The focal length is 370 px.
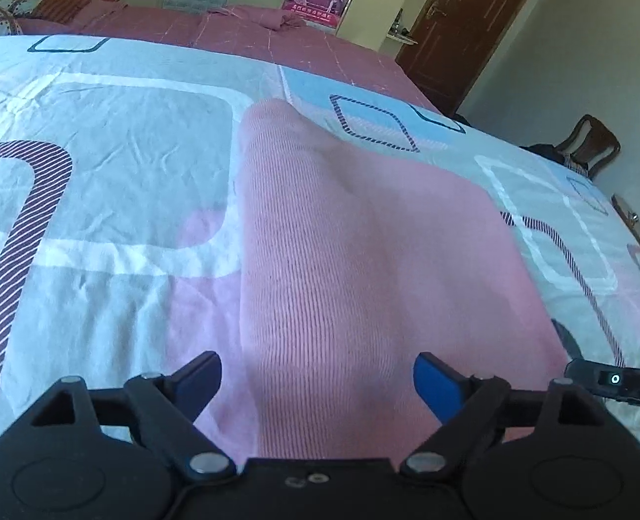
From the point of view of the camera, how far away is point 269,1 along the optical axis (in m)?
1.831

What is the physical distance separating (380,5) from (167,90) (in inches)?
89.53

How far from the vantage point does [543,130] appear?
91.07 inches

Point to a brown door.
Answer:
(481,15)

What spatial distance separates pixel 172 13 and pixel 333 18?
1081mm

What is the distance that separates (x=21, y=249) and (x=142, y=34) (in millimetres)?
1361

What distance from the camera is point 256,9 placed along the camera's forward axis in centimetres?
135.5

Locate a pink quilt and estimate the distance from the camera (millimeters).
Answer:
[210,29], 1173 millimeters

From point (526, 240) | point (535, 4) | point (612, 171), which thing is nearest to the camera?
point (526, 240)

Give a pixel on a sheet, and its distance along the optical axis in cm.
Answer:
(96,168), 22.1 cm

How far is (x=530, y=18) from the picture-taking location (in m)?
2.329

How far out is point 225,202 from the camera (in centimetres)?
24.4

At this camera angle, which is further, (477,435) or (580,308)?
(580,308)

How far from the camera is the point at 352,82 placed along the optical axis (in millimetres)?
1173

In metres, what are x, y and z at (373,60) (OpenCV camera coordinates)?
(0.248, -0.939, 1.534)

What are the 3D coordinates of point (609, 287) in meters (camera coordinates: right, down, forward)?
(0.422, 0.036, 0.414)

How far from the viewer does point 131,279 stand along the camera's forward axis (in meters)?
0.180

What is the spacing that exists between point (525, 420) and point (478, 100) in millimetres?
3616

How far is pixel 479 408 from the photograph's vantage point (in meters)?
0.078

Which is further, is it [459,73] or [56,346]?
[459,73]
